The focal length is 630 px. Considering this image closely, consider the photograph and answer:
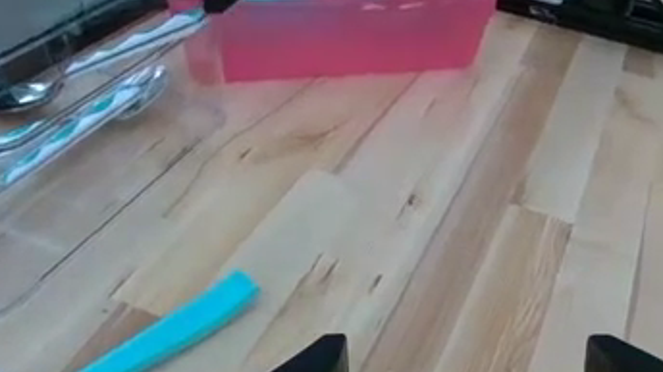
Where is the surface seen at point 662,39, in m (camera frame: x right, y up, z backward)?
(0.316, 0.141, -0.577)

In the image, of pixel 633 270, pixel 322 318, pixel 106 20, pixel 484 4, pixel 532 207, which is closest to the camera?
pixel 322 318

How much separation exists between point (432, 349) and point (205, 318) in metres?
0.115

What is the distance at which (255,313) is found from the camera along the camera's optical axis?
32.8cm

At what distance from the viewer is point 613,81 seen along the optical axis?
53.5 centimetres

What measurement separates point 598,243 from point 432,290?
0.384 feet

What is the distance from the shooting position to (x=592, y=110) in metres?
0.497

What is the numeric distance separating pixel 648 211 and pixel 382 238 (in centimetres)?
18.5

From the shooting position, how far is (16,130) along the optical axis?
44.5cm

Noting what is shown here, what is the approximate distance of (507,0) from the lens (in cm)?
63.1

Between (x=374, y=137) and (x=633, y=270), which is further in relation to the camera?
(x=374, y=137)

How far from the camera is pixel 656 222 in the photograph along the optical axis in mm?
391

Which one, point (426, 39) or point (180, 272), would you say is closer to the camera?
point (180, 272)

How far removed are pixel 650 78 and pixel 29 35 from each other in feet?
1.685

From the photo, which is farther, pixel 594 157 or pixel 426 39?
pixel 426 39

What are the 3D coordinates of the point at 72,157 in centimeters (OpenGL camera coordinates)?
(-16.3, 1.7, -42.6)

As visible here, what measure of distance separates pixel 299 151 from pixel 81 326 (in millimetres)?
183

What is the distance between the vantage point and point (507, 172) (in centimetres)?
42.8

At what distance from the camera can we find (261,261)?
1.175ft

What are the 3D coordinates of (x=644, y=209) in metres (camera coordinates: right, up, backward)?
(0.213, -0.015, -0.402)

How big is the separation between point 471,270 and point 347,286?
0.073 metres

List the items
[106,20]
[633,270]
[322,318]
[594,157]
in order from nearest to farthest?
1. [322,318]
2. [633,270]
3. [594,157]
4. [106,20]

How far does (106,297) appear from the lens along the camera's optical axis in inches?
13.19
